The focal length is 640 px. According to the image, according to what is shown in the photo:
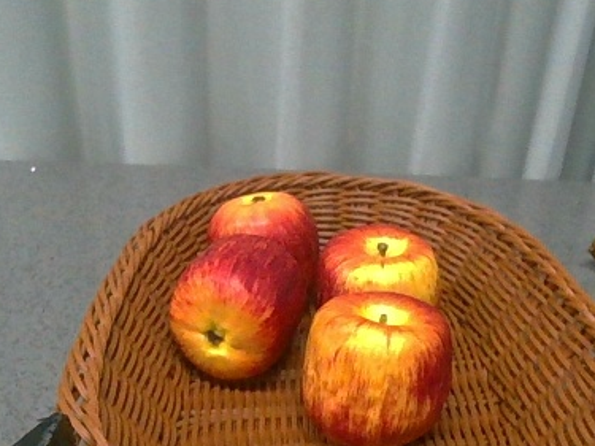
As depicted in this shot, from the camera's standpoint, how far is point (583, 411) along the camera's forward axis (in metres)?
0.26

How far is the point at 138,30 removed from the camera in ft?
2.04

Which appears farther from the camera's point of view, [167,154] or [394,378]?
[167,154]

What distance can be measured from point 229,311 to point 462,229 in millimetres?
182

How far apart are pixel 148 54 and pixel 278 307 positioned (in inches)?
16.22

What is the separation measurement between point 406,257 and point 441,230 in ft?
0.33

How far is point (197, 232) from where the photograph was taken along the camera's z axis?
402 mm

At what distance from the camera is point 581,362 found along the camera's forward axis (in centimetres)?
28.3

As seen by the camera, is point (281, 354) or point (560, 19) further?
point (560, 19)

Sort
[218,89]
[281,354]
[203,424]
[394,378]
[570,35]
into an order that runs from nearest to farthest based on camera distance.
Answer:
[394,378] → [203,424] → [281,354] → [570,35] → [218,89]

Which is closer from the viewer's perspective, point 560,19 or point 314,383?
point 314,383

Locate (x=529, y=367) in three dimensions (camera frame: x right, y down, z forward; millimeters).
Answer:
(115, 72, 312)

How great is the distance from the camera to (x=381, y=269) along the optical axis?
0.32m

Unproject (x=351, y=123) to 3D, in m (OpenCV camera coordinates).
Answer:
(0.056, -0.104, 0.689)

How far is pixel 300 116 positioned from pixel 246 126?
65 millimetres

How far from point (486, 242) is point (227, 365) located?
18.2cm

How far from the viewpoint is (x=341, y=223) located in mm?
450

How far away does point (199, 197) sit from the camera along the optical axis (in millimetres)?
419

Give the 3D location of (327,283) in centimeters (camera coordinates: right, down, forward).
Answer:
(1.6, 3.2, 33.2)

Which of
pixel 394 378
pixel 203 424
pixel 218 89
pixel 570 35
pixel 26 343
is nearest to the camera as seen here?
pixel 394 378

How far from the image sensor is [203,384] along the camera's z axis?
1.053 feet

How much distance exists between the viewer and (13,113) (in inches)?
25.97

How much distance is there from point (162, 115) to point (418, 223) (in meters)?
0.34
